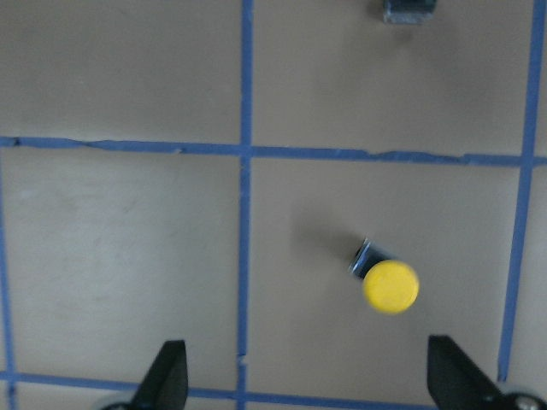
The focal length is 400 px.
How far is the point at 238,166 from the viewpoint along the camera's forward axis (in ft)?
1.16

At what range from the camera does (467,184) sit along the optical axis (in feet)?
1.12

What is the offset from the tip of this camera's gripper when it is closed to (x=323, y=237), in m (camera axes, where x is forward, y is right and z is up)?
(0.197, 0.032, 0.030)

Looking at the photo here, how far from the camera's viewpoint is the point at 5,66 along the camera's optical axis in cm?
35.5

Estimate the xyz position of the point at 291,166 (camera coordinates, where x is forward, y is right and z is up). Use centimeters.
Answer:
(35.0, 1.4, 3.5)

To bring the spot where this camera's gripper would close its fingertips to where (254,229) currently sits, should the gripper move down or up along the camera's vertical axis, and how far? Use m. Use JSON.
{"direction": "up", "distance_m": 0.037}

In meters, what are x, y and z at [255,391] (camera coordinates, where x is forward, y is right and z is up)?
(0.385, -0.019, -0.180)

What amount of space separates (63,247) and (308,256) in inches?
9.13

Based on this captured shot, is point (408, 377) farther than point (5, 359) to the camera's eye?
No

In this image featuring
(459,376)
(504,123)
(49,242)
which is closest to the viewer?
(459,376)

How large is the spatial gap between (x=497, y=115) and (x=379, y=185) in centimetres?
11.1

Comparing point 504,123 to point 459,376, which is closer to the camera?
point 459,376

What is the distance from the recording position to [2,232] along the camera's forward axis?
0.38 metres

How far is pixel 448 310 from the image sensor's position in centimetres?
36.0

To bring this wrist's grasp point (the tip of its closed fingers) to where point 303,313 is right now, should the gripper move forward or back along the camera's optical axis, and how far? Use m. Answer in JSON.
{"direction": "forward", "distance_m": 0.209}

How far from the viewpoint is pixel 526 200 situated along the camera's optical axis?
33.9cm

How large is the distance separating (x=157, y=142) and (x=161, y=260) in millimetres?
109

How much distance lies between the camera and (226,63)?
34.0 centimetres

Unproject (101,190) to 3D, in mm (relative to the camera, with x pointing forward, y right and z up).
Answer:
(366, -160, 14)

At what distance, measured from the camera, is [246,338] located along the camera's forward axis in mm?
378

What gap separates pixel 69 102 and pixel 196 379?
286 mm

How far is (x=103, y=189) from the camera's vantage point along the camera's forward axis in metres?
0.37

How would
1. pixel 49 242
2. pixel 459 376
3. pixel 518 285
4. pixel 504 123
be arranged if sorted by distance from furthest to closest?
pixel 49 242, pixel 518 285, pixel 504 123, pixel 459 376

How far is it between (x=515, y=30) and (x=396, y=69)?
99mm

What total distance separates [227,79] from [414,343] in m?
0.29

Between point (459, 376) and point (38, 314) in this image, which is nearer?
point (459, 376)

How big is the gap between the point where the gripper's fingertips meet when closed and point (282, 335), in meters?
0.22
